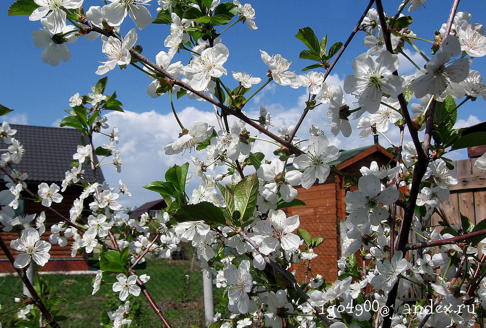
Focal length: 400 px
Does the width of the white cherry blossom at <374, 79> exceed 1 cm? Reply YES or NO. YES
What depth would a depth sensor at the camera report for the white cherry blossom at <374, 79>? 21.5 cm
